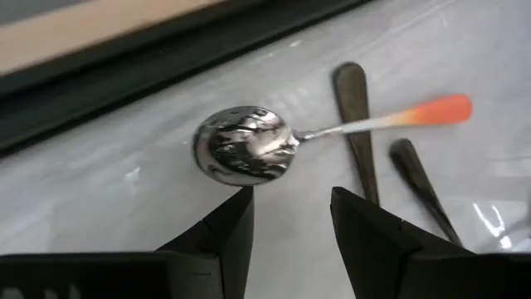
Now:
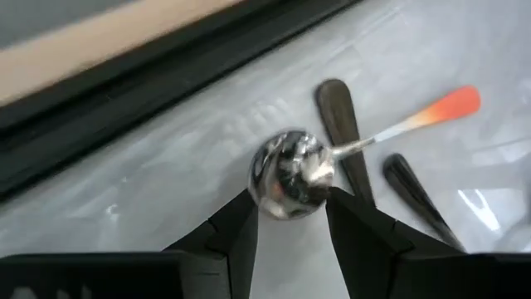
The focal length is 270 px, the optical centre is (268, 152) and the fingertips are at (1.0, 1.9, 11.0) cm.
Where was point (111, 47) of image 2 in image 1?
[161, 13]
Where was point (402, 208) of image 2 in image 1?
[404, 190]
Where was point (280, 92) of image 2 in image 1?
[300, 70]
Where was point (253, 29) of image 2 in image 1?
[285, 9]
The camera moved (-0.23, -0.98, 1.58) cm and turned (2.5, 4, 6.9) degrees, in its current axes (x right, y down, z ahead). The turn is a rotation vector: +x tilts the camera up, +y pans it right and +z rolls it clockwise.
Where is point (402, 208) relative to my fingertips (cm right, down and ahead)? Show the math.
Same point in image 1: (404, 190)
Lens distortion: small
With the camera's turn undone = (404, 190) rotated by (-2.5, -4, -6.9) degrees = (386, 186)
Shift in y = 186 − 208 = -22 px
Pixels from centre = 186 − 152 = 34 px
Depth = (focal length × move down − pixels from centre × move ahead) / shift = (270 × (-0.98) − 34 × 1.58) / (-22) = (-264.6 − 53.72) / (-22) = -318.32 / (-22) = 14.5 cm
Right of the camera = (x − centre x) × depth / focal length = (402 − 268) × 14.5 / 270 = 7.2 cm
Down from the camera = (y − centre y) × depth / focal length = (208 − 152) × 14.5 / 270 = 3.0 cm
From the fingertips = (right, down, depth) − fingertips = (7.2, 3.0, 14.5) − (1.0, 1.9, 11.0) = (6.2, 1.1, 3.5) cm
Between the fingers? no
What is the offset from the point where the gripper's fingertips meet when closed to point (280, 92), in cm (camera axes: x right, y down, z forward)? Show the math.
Same point in image 1: (300, 70)
Lens distortion: small, but the point shifts too little to triangulate reliably
Estimated depth ≈ 12.3 cm
Right of the camera = (x − centre x) × depth / focal length = (280 − 268) × 12.3 / 270 = 0.5 cm
Down from the camera = (y − centre y) × depth / focal length = (92 − 152) × 12.3 / 270 = -2.7 cm
From the fingertips = (right, down, depth) − fingertips = (0.5, -2.7, 12.3) − (1.0, 1.9, 11.0) = (-0.5, -4.6, 1.3) cm
Between the fingers? no
